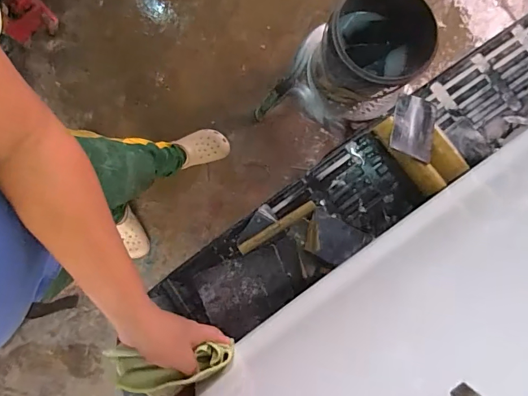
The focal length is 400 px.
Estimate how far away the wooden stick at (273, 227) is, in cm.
65.7
